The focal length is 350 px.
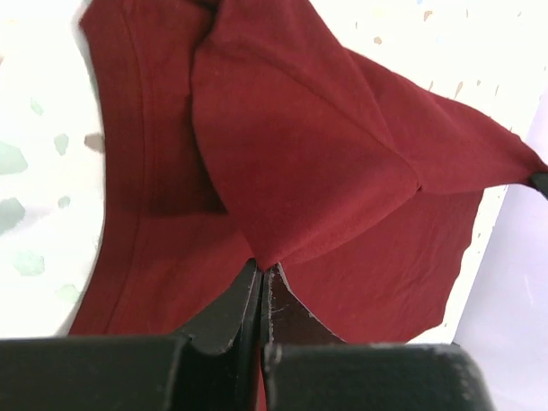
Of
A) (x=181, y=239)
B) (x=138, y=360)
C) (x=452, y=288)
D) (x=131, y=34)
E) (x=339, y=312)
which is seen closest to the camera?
(x=138, y=360)

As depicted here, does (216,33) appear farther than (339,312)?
No

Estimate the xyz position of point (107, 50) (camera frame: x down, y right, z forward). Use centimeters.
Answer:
(-6.9, -7.4, 15.7)

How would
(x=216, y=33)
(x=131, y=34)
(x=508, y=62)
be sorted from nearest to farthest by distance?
(x=131, y=34)
(x=216, y=33)
(x=508, y=62)

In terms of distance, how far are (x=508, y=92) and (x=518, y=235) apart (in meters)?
0.349

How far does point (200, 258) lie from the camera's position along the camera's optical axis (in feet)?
0.736

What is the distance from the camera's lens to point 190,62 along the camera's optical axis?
0.603 feet

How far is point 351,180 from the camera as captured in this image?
214 millimetres

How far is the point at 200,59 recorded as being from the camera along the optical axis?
0.607ft

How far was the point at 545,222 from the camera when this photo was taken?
2.288ft

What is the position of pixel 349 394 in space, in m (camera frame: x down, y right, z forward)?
(0.017, 0.007, 0.030)

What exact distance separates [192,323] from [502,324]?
0.885 meters

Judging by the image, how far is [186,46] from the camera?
0.180 meters

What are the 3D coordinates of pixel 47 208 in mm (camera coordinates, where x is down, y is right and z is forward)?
(1, -103, 161)

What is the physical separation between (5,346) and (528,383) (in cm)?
97.2

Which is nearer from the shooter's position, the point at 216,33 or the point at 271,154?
the point at 216,33

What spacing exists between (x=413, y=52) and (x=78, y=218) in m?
0.310

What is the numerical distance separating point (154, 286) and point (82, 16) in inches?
5.61

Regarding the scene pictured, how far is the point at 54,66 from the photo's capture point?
0.481 ft

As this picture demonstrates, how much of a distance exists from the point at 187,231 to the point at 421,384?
0.636 feet

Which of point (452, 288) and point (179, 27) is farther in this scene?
point (452, 288)

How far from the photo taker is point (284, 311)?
0.088 m

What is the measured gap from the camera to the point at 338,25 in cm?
24.7
